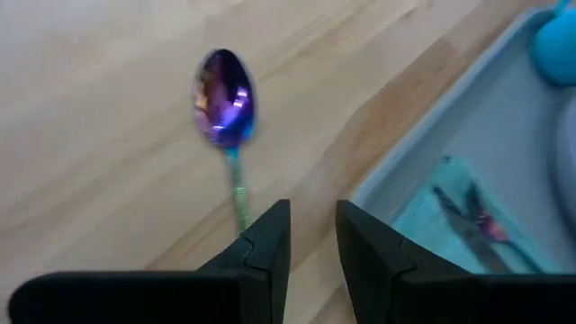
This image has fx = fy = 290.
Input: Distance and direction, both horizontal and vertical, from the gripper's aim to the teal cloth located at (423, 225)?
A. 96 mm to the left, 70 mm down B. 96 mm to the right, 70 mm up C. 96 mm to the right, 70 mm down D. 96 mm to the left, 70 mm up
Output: C. 96 mm to the right, 70 mm down
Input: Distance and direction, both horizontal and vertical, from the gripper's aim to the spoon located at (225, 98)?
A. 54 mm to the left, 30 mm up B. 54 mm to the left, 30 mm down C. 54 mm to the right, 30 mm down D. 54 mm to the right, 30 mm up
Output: A. 54 mm to the left, 30 mm up
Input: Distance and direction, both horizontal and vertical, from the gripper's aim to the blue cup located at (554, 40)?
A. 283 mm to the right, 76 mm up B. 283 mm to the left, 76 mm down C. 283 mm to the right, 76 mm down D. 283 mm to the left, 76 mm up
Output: A. 283 mm to the right, 76 mm up
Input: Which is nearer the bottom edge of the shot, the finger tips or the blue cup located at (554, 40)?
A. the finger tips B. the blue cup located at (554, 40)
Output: A. the finger tips
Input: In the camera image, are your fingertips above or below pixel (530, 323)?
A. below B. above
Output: B. above
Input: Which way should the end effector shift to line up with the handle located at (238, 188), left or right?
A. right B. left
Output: B. left
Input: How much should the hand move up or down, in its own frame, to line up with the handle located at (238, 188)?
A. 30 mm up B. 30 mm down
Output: B. 30 mm down
